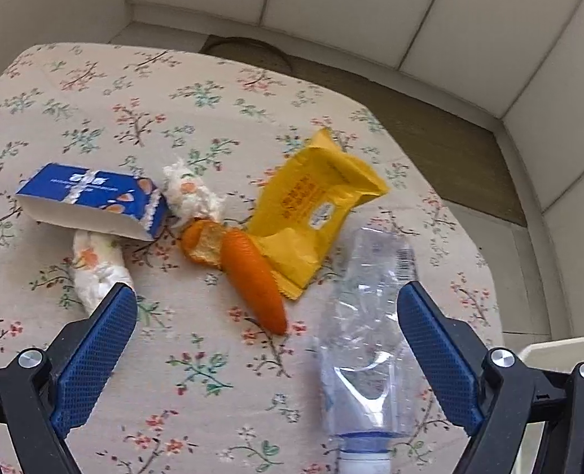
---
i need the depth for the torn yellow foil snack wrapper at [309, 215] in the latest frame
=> Measured from the camera, the torn yellow foil snack wrapper at [309, 215] in the latest frame is 27.5 centimeters away.
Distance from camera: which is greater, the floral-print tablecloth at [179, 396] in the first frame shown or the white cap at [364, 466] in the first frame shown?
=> In terms of distance to the camera, between the floral-print tablecloth at [179, 396] in the first frame shown and the white cap at [364, 466] in the first frame shown the larger belongs to the floral-print tablecloth.
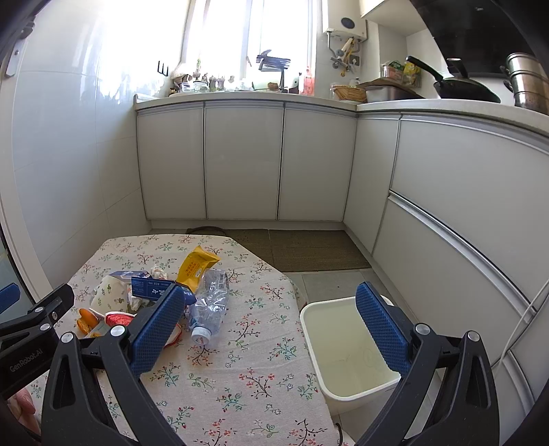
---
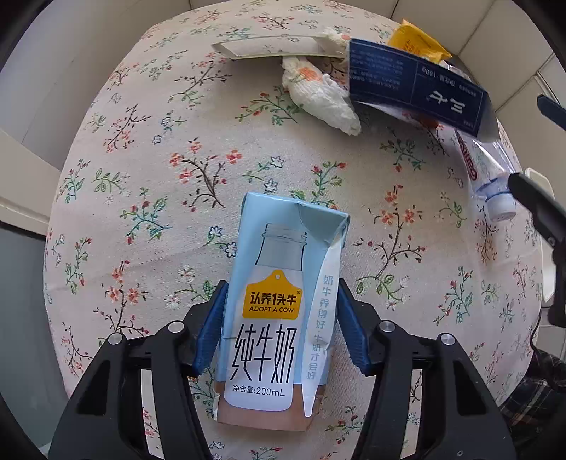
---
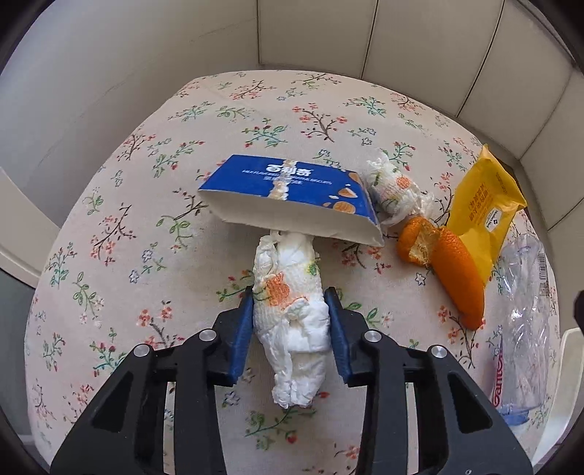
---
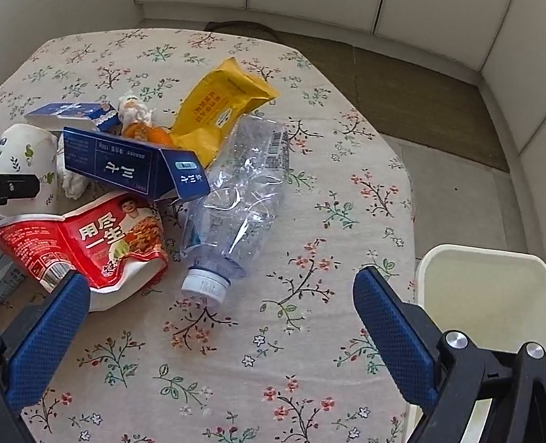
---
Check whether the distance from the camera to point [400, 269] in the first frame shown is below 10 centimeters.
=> no
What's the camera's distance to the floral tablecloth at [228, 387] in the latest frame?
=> As far as I can tell, the floral tablecloth at [228, 387] in the latest frame is 22.1 centimeters from the camera.
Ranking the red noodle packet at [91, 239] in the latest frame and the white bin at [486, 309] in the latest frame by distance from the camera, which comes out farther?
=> In terms of distance to the camera, between the red noodle packet at [91, 239] in the latest frame and the white bin at [486, 309] in the latest frame the larger belongs to the white bin.
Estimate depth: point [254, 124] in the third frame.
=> The distance from the camera to point [254, 124] in the third frame comes out to 14.8 centimeters.
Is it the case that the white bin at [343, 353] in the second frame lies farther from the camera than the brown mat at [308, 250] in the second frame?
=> no
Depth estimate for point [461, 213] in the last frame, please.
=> Measured from the camera, point [461, 213] in the last frame is 65.8 centimeters away.
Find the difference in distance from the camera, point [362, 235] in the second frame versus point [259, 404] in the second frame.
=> The depth of point [362, 235] in the second frame exceeds that of point [259, 404] in the second frame by 77.6 centimeters.
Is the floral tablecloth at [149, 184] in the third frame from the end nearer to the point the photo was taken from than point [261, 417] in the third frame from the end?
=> no
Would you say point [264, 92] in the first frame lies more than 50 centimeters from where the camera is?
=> no
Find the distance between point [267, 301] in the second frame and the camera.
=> Relative to the camera, point [267, 301] in the second frame sits at a depth of 42.5 centimeters.
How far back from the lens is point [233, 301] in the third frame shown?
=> From where the picture was taken, point [233, 301] in the third frame shown is about 8.8 centimeters away.
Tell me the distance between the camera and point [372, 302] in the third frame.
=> Point [372, 302] in the third frame is at a depth of 12.7 centimeters.
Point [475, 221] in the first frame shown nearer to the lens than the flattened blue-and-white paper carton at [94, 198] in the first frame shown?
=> no
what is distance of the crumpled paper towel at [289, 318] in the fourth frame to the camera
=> The crumpled paper towel at [289, 318] in the fourth frame lies at roughly 9.5 centimeters from the camera.
